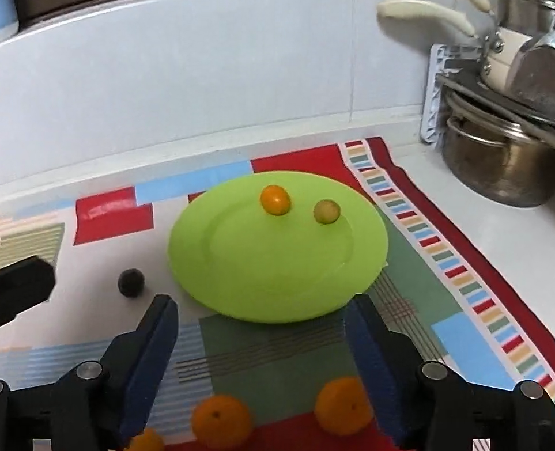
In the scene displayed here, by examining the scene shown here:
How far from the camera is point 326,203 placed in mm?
379

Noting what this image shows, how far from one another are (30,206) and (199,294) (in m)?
0.304

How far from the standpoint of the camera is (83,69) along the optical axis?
13.50 inches

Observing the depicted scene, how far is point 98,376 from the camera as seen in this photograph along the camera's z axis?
7.1 cm

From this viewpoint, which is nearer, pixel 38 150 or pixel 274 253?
pixel 274 253

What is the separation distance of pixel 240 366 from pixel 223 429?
0.071m

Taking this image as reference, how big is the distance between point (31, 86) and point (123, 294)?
27.8 cm

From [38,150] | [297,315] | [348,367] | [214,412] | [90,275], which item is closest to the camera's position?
[214,412]

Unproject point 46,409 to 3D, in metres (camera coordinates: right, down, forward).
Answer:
(-0.052, 0.044, 0.061)

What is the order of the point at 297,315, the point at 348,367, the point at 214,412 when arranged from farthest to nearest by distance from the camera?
the point at 297,315, the point at 348,367, the point at 214,412

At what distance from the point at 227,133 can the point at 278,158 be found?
7.6cm

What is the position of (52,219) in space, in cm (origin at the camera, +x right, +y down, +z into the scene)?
(-29.7, -0.5, 40.3)

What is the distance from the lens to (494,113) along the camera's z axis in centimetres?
36.0

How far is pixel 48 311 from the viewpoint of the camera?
30.0cm

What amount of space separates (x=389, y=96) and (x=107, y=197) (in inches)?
16.81

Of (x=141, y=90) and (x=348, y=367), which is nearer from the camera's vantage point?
(x=348, y=367)

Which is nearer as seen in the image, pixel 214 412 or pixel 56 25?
pixel 214 412

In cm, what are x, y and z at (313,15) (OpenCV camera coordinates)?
(4.7, -26.0, 38.6)

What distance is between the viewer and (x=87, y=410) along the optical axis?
0.060 metres

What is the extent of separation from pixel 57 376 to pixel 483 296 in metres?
0.395

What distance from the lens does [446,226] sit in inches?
14.92

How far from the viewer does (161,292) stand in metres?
0.323

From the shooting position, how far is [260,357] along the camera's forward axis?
10.61 inches
